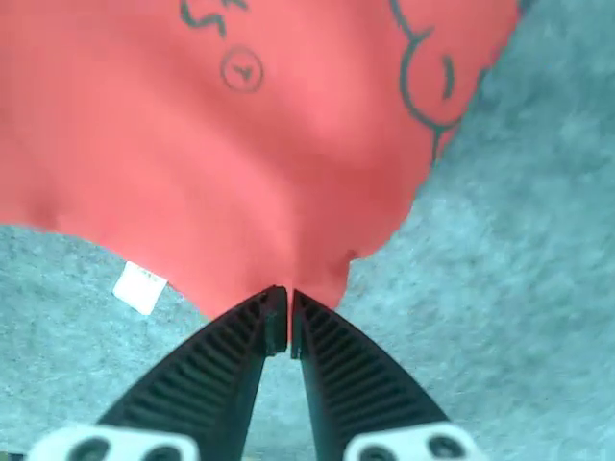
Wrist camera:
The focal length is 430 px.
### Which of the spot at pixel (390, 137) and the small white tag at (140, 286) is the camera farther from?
the small white tag at (140, 286)

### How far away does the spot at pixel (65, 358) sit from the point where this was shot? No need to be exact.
22 cm

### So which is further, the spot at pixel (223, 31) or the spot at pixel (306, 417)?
the spot at pixel (306, 417)

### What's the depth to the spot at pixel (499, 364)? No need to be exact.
21 cm

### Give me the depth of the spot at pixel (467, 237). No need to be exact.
17 cm

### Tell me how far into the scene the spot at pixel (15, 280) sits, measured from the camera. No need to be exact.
19 cm

